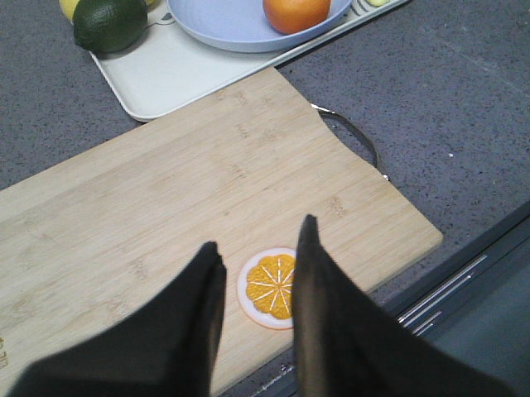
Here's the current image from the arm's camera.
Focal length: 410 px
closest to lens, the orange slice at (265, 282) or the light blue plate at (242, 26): the orange slice
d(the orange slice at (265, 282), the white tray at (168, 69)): 281 mm
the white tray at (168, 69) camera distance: 454 mm
